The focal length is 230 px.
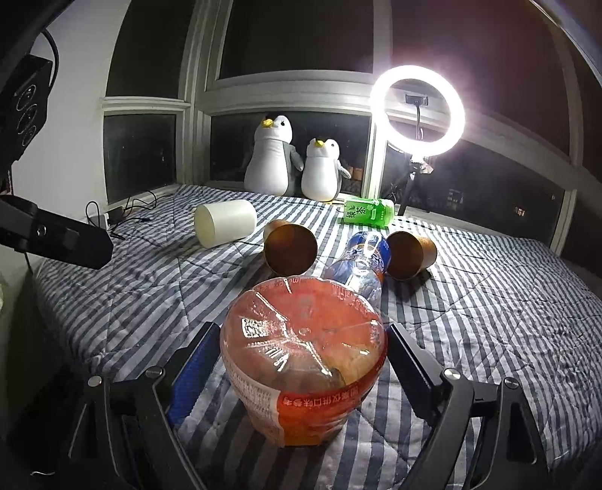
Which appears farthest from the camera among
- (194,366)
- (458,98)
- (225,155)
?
(225,155)

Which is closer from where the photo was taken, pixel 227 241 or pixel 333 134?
pixel 227 241

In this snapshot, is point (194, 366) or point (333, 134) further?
point (333, 134)

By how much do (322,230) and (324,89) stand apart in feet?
1.613

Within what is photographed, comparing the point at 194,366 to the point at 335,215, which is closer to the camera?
the point at 194,366

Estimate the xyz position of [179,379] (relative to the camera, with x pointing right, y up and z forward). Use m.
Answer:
(-0.045, -0.043, 0.069)

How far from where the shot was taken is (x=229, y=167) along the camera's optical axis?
87.6 centimetres

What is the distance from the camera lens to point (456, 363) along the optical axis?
0.187m

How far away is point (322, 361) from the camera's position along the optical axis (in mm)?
89

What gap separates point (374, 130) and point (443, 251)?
0.441 metres

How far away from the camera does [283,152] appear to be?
2.180ft

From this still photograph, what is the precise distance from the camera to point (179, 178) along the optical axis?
844 mm

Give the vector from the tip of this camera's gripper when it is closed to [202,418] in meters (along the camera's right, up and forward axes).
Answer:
(-0.076, -0.082, 0.006)

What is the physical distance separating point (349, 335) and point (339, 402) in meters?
0.031

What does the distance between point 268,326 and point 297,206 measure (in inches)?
21.49

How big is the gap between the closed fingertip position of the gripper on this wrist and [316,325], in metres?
0.024

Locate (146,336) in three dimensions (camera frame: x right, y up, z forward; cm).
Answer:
(-16.0, -7.6, 19.2)

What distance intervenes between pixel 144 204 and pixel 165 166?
0.860 feet

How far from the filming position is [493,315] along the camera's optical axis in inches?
9.93

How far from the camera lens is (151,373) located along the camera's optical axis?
67 millimetres

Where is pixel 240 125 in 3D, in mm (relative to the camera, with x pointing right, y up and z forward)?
(-241, 530, 775)

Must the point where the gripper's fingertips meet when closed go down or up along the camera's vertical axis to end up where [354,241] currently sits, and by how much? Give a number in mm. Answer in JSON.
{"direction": "up", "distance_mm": 62}

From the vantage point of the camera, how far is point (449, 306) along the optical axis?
10.82 inches

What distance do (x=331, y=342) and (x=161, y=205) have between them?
0.686 metres

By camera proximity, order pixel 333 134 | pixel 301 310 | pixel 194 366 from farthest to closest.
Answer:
pixel 333 134 > pixel 301 310 > pixel 194 366

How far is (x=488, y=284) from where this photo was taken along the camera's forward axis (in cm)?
32.7

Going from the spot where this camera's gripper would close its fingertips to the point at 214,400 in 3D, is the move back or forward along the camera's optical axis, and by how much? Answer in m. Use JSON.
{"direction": "forward", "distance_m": 0.021}
